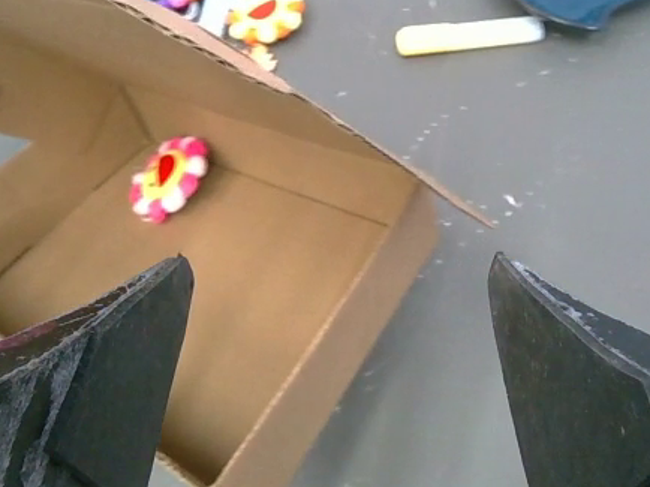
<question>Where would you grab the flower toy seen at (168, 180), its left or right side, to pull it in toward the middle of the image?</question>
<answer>Right.</answer>
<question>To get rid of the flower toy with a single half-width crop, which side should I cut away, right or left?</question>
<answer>Left.</answer>
